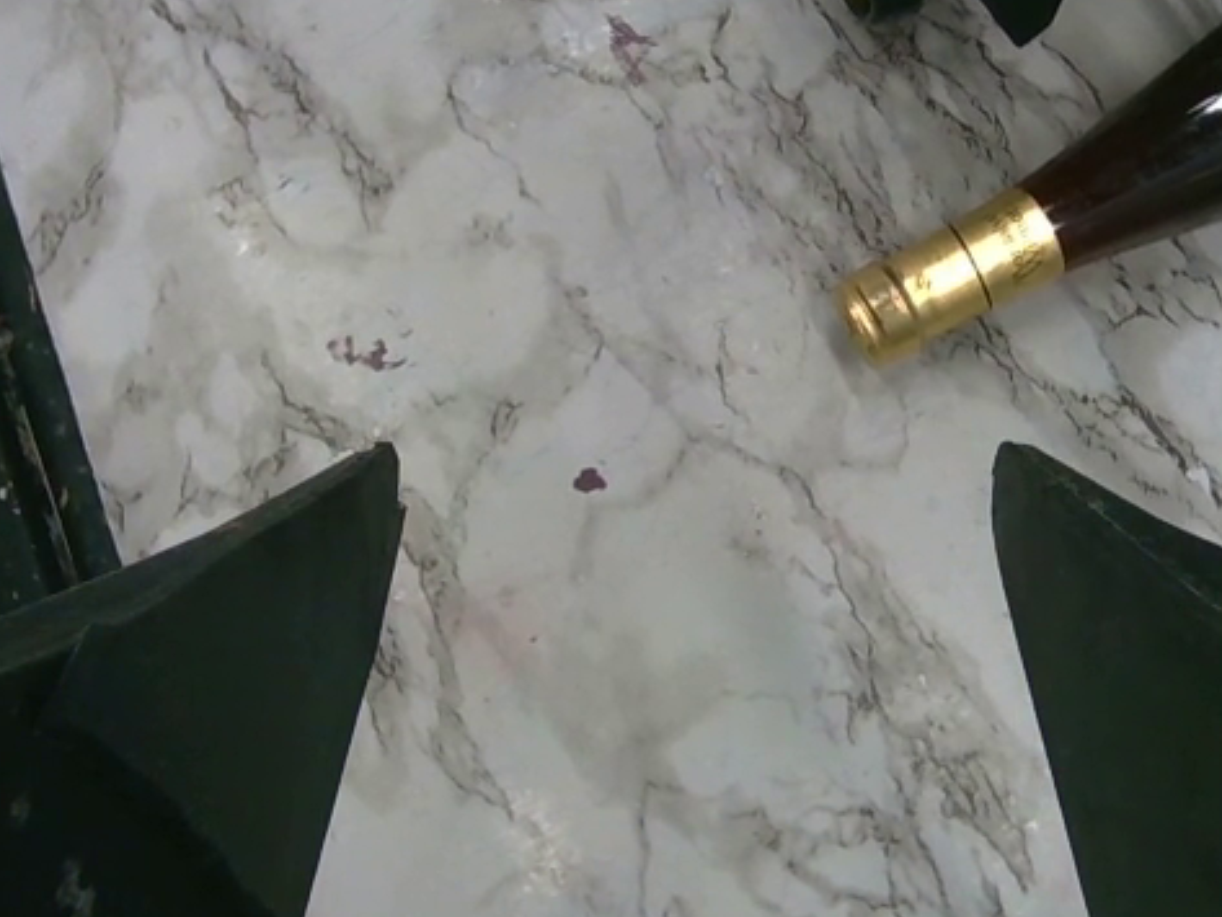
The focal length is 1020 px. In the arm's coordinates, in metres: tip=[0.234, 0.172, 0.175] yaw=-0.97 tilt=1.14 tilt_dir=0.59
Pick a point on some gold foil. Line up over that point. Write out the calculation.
Gold foil: pixel (995, 254)
Where the gripper would land: (704, 550)
Gap right in the image ~ 0.084 m
Gap up in the image ~ 0.078 m
Image right, in the arm's axes = (cos(yaw), sin(yaw)) = (cos(-0.97), sin(-0.97)) = (0.565, -0.825)
Image up, in the arm's axes = (-sin(yaw), cos(yaw)) = (0.825, 0.565)
Move = gap right * image right + gap up * image up = 0.084 * (0.565, -0.825) + 0.078 * (0.825, 0.565) = (0.112, -0.025) m
Target = tip + move = (0.234, 0.172) + (0.112, -0.025) = (0.346, 0.147) m
Distance to move = sqrt(0.112**2 + (-0.025)**2) = 0.115 m
Already lined up (within 0.02 m)? 0.115 >= 0.02, so no
